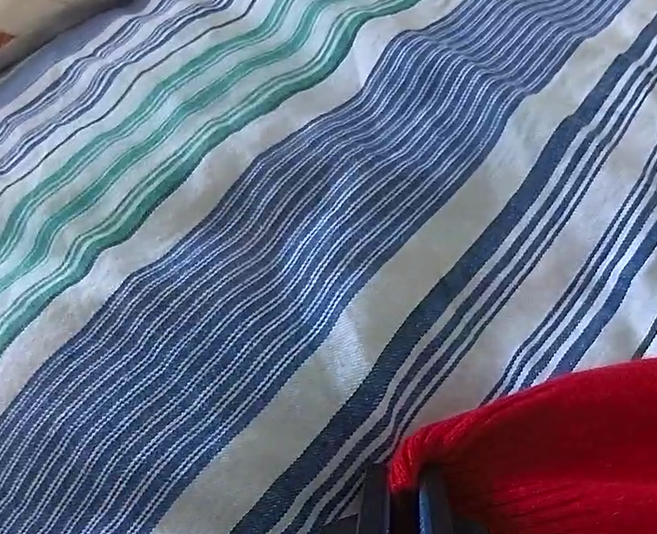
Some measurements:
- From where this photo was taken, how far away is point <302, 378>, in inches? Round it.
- About 5 inches.
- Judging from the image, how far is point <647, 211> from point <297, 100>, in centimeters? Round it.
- About 12 centimeters.
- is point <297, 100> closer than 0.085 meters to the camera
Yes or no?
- No.
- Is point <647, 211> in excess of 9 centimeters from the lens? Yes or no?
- Yes.
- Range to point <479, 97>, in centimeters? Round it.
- About 16 centimeters.
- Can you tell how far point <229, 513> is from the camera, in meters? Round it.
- About 0.10 meters.
